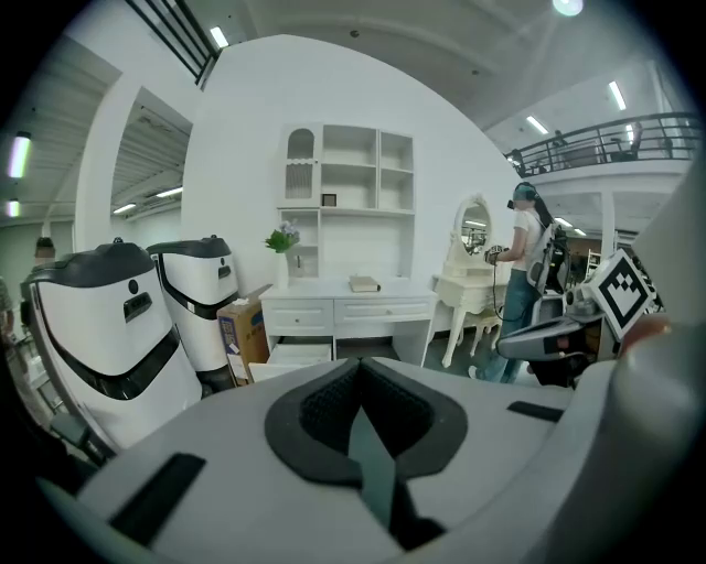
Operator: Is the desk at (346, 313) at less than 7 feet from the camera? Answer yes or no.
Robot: yes
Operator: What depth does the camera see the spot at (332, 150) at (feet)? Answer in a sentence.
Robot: The range from the camera to the spot at (332, 150) is 3.8 feet.
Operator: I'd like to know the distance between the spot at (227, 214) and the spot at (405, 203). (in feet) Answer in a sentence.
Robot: The distance of the spot at (227, 214) from the spot at (405, 203) is about 4.9 feet.
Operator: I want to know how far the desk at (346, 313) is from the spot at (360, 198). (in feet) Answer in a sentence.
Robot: The estimated distance from the spot at (360, 198) to the desk at (346, 313) is 3.2 feet.
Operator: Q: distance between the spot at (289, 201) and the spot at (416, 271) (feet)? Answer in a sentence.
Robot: The direct distance between the spot at (289, 201) and the spot at (416, 271) works out to 3.5 feet.
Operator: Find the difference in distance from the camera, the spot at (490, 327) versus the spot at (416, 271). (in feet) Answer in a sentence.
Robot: Subtracting the depth of the spot at (416, 271) from that of the spot at (490, 327) gives 1.7 feet.
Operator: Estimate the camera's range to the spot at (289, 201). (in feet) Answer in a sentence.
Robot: Measured from the camera, the spot at (289, 201) is 3.3 feet away.
